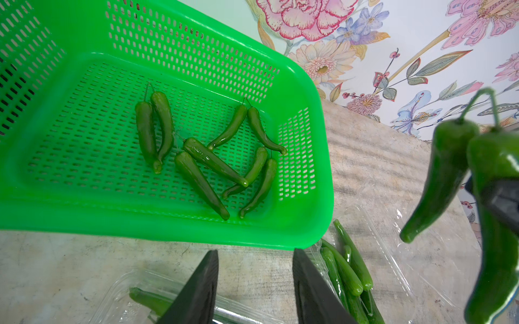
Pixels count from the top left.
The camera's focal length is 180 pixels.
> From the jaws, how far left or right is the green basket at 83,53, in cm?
23.5 centimetres left
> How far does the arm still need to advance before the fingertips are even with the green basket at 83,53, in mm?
Approximately 217 millimetres
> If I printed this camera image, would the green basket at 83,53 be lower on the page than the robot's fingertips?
No
